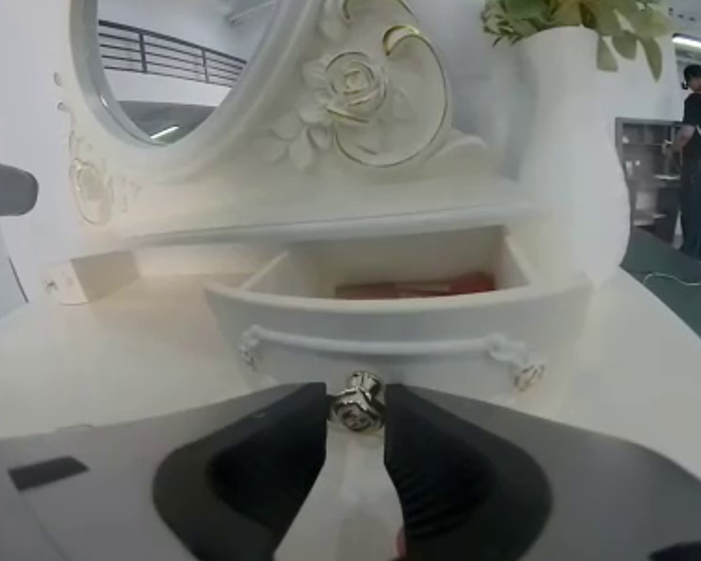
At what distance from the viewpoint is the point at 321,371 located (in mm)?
121

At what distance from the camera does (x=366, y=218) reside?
0.498 feet

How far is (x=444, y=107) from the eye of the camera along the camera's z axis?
0.697 feet

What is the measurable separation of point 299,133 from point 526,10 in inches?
8.96

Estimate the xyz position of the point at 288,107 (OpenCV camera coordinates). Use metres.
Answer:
(-0.066, -0.177, 0.254)

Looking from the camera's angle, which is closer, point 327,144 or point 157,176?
point 327,144

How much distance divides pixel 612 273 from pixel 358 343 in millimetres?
214

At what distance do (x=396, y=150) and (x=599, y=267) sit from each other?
201 millimetres

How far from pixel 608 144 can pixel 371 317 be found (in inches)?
8.12

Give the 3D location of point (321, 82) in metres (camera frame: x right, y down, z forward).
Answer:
(-0.030, -0.189, 0.231)

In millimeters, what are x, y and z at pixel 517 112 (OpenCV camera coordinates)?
(162, -159, 217)

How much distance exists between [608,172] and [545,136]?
5.4 cm

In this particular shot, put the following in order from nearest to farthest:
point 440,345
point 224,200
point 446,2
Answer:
point 440,345 < point 446,2 < point 224,200

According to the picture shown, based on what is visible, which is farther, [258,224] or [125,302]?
[125,302]

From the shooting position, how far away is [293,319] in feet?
0.381

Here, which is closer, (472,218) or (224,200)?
(472,218)

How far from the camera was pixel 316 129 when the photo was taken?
10.14 inches

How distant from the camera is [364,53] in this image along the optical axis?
0.209 meters

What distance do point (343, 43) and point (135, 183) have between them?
0.365m

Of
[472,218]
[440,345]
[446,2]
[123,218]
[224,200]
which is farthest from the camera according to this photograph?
[123,218]

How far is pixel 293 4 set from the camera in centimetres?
19.1

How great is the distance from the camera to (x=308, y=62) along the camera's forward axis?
0.739 ft

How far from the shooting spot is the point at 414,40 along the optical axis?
190mm
